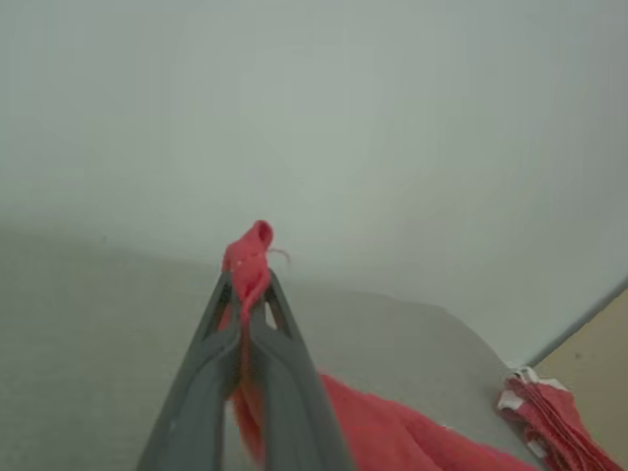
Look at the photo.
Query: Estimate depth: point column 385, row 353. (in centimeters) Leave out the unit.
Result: 43.0
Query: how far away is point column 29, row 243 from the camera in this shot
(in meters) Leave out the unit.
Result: 0.292
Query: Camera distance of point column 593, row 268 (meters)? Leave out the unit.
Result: 1.089
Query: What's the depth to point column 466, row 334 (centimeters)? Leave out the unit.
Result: 59.7
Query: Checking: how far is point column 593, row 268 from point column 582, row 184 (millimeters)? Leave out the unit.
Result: 349
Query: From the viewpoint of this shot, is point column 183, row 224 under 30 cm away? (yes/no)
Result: No.
